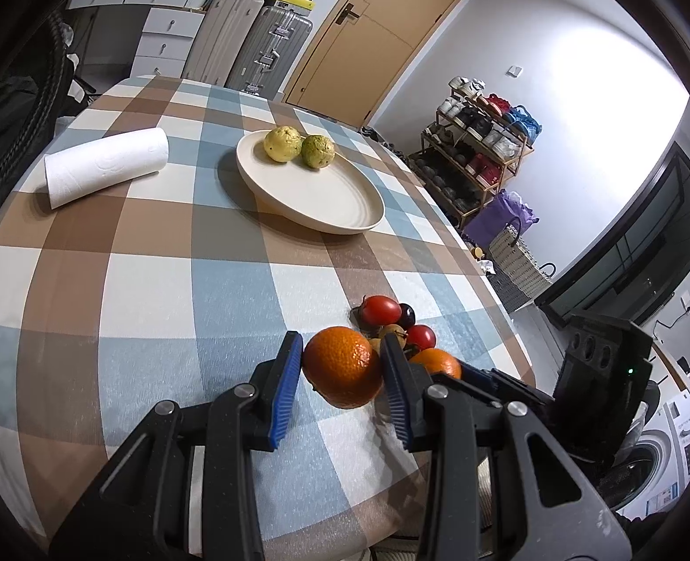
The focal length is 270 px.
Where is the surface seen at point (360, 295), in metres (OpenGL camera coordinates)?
(0.014, -0.014, -0.256)

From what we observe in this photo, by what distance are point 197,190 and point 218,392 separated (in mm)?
188

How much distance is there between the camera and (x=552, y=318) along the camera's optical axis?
192.1 cm

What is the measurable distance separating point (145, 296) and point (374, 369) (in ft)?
0.489

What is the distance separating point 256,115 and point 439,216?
412mm

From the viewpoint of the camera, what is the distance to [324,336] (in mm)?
124

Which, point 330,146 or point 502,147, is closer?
point 330,146

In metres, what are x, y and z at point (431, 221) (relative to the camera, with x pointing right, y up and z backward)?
(0.164, 0.111, -0.488)

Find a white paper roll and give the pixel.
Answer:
(106, 166)

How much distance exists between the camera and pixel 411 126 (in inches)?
84.08

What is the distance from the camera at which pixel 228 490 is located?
44 mm

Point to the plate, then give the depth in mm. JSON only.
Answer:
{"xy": [331, 208], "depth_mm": 317}

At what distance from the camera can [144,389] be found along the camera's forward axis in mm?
112

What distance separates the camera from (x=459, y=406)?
0.244 ft

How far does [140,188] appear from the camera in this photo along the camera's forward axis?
0.184 meters

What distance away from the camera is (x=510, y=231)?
1038 millimetres

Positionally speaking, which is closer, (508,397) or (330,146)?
(508,397)

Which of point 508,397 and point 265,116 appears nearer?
point 508,397

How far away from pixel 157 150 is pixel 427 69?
2.737 m
